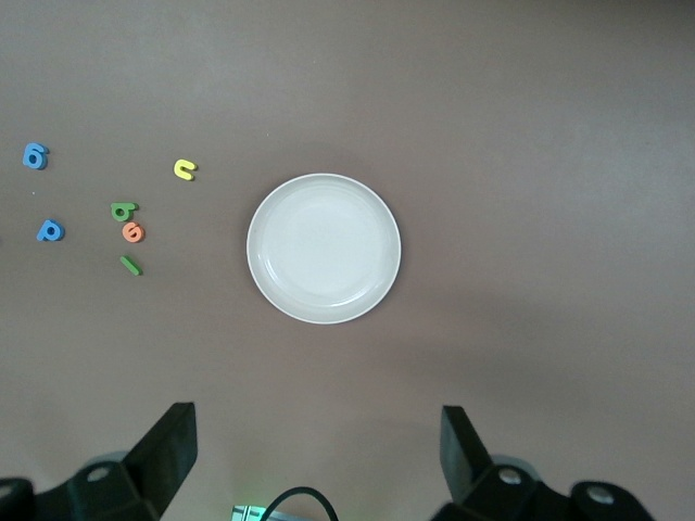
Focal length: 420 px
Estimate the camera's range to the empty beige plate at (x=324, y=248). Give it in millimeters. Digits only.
561
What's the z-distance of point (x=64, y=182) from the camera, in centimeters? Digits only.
55.6
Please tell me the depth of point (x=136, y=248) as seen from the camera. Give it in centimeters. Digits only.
57.4
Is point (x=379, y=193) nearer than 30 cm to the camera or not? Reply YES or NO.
NO.
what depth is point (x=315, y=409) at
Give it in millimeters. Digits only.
622
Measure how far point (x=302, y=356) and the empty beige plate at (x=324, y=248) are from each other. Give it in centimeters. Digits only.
16.4
